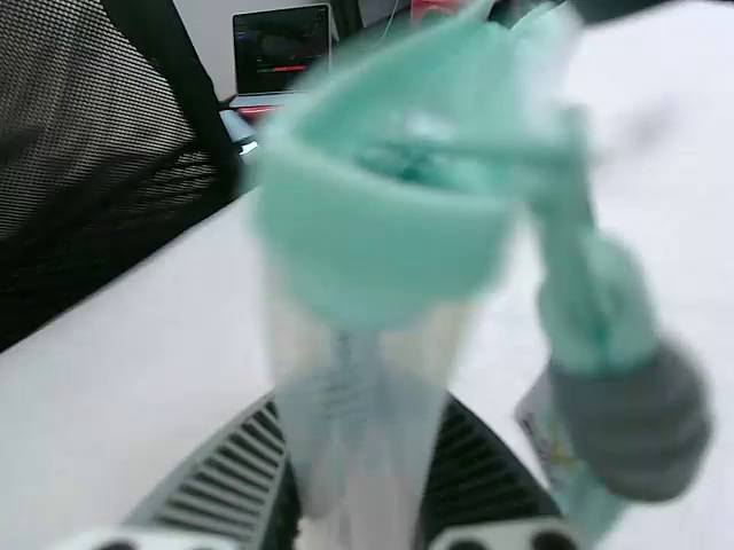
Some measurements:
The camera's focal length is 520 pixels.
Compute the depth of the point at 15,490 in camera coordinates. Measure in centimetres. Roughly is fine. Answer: The point at 15,490 sits 29 centimetres from the camera.
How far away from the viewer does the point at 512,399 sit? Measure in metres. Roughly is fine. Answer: Seen from the camera, the point at 512,399 lies at a depth of 0.27 metres.
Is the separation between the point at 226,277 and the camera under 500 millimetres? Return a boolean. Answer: True
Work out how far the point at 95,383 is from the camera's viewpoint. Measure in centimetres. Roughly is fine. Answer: The point at 95,383 lies at roughly 34 centimetres from the camera.
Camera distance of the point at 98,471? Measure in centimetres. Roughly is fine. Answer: Looking through the camera, the point at 98,471 is about 29 centimetres away.
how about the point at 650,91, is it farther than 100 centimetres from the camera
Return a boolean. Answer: False
